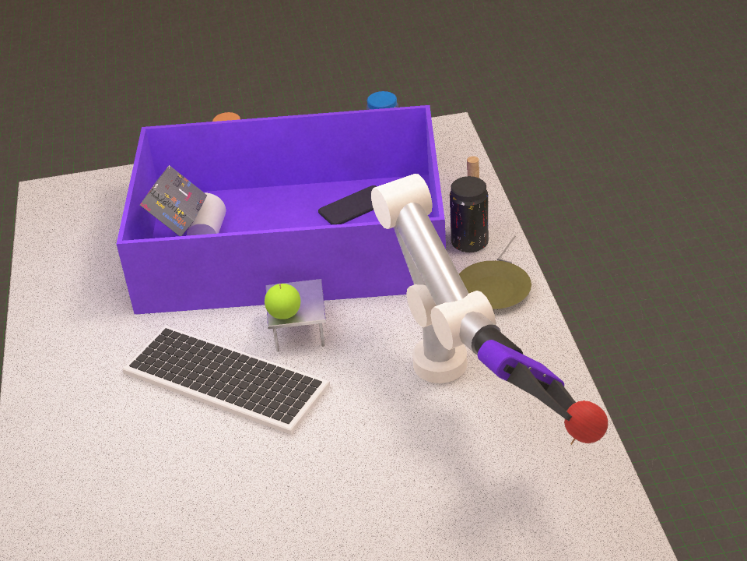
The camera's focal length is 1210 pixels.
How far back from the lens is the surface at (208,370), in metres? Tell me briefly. Roughly 2.15 meters.
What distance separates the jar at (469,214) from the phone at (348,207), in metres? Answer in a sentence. I get 0.31 meters.
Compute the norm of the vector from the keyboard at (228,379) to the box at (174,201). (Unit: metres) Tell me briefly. approx 0.36 meters
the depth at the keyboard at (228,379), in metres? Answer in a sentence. The keyboard at (228,379) sits about 2.12 meters away.
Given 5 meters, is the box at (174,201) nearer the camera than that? Yes
